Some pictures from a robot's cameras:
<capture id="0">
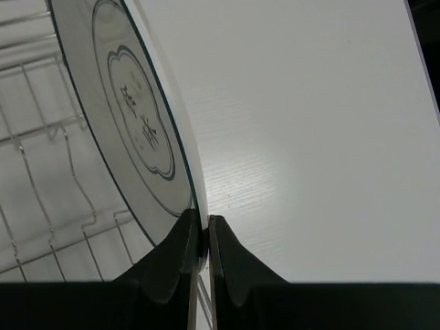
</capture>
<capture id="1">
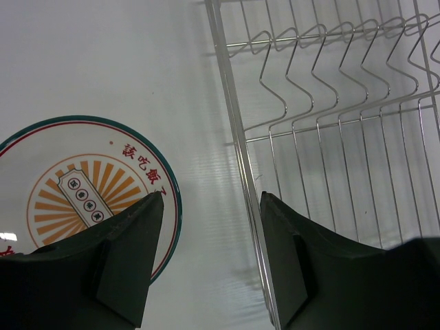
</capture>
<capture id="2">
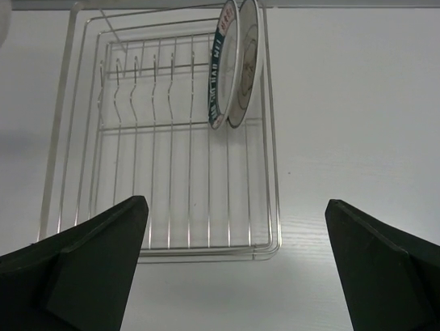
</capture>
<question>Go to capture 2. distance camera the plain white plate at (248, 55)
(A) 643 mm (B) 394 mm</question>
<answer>(B)</answer>
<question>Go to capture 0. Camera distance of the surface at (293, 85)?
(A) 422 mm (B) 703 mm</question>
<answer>(A)</answer>
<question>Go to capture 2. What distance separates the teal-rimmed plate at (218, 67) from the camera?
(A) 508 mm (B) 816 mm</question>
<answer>(A)</answer>
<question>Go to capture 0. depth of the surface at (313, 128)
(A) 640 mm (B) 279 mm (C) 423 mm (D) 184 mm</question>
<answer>(C)</answer>
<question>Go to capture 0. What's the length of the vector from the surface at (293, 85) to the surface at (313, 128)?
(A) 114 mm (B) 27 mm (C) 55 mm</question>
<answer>(C)</answer>
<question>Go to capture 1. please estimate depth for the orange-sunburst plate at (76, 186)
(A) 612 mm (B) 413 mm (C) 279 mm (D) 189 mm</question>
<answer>(C)</answer>
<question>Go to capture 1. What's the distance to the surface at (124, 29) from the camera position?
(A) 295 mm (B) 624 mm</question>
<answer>(A)</answer>
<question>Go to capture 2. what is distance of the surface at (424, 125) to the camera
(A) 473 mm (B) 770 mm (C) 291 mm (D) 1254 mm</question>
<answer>(A)</answer>
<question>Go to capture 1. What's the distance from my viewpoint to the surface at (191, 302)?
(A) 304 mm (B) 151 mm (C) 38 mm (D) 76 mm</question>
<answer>(A)</answer>
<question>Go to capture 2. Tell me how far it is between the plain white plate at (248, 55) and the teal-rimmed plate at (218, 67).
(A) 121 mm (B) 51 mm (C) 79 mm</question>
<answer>(A)</answer>
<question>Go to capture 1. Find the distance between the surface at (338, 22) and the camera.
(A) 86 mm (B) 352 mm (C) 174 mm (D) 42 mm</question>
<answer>(B)</answer>
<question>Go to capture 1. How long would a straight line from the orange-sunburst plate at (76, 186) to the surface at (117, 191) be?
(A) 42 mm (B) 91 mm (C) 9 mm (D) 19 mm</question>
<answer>(A)</answer>
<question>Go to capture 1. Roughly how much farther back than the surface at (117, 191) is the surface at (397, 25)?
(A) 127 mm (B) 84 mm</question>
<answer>(B)</answer>
